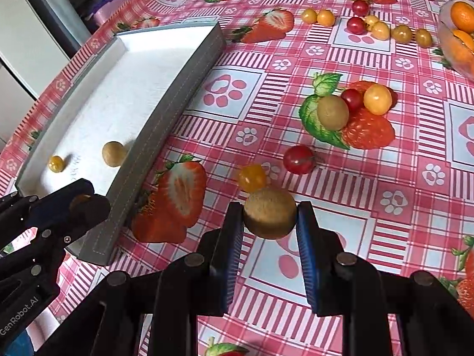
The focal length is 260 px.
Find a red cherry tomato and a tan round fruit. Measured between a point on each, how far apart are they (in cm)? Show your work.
Red cherry tomato: at (299, 158), depth ≈ 17.9 cm
Tan round fruit: at (269, 208), depth ≈ 11.0 cm
Gap in the image plane ≈ 2.8 cm
Depth gap = 17.9 − 11.0 = 6.9 cm
Total distance = √(gap in the image plane² + depth gap²) = √(2.8² + 6.9²) = 7.4 cm
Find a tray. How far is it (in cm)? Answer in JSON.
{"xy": [130, 95], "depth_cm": 29.1}
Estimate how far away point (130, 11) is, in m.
0.390
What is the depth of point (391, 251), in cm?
14.6
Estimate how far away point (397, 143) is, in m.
0.186
